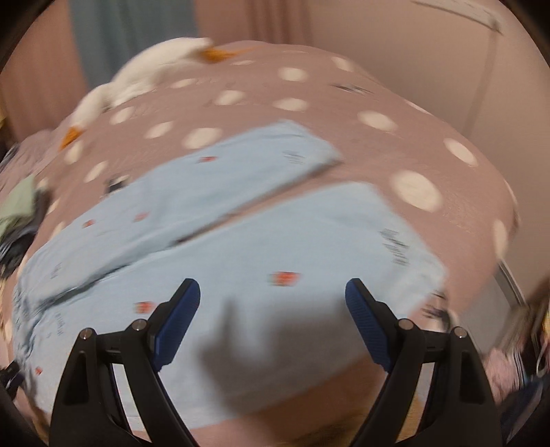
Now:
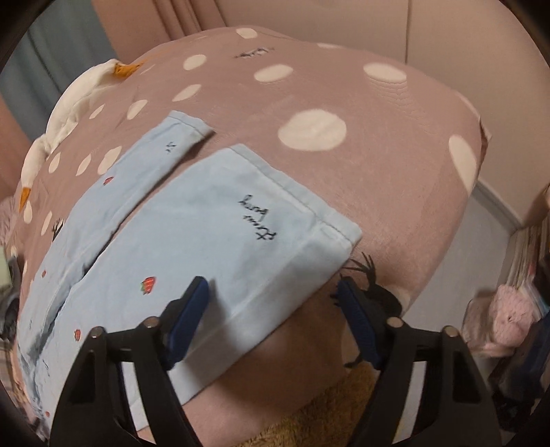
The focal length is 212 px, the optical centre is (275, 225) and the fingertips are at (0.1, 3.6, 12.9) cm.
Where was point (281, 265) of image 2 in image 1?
[409, 284]
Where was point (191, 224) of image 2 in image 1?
[339, 237]
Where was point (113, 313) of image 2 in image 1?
[228, 298]
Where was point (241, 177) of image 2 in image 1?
[379, 213]
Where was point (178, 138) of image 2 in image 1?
[306, 152]
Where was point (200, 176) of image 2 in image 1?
[343, 199]
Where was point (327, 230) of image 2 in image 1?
[432, 268]
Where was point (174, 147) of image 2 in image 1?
[303, 158]
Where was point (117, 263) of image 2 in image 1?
[239, 249]
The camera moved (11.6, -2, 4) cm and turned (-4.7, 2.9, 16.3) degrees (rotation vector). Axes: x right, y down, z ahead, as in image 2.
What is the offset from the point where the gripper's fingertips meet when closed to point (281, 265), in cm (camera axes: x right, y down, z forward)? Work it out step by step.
In image 1: (409, 284)
Lens distortion: too large to triangulate
Estimated depth ≈ 13.2 cm
Right of the camera = (x - centre x) * depth / focal length = (281 - 275) * 13.2 / 212 = 0.4 cm
Down from the camera = (y - centre y) * depth / focal length = (265 - 225) * 13.2 / 212 = 2.5 cm
From the fingertips = (right, down, depth) - fingertips = (0.4, 2.5, 13.2) - (0.1, 3.6, 12.9) = (0.3, -1.1, 0.3) cm
Between the fingers? maybe
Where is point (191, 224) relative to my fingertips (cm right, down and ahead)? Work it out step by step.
In image 1: (339, 237)
Lens distortion: small
Without the rotation = (339, 237) rotated by (4.7, -2.9, -16.3) degrees = (326, 203)
Disparity in x = 326 - 191 = 135 px
Pixels from centre = 326 - 275 = 51 px
Depth = (focal length * move right - pixels from centre * move ahead) / disparity = (212 * 11.6 - 51 * 4) / 135 = (2459.2 - 204) / 135 = 2255.2 / 135 = 16.7 cm
Right of the camera ≈ -7.0 cm
Down from the camera ≈ -0.1 cm
From the fingertips = (right, down, depth) - fingertips = (-7.0, -0.1, 16.7) - (0.1, 3.6, 12.9) = (-7.1, -3.7, 3.8) cm
Between the fingers? no
